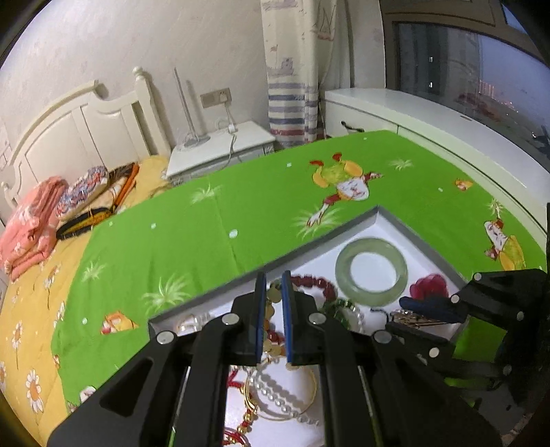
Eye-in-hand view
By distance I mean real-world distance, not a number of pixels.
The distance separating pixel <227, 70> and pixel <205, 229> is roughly 44 inches.
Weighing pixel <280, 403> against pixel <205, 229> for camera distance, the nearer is pixel <280, 403>.
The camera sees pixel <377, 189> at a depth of 12 inches.
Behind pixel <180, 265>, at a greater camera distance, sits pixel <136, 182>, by 24 inches.
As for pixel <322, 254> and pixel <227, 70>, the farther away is pixel <227, 70>.
